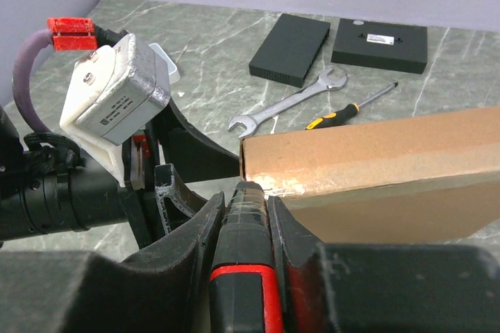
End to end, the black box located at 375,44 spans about 156 mm.
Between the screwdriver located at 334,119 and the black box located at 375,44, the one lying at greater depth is the black box.
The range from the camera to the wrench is 512 mm.
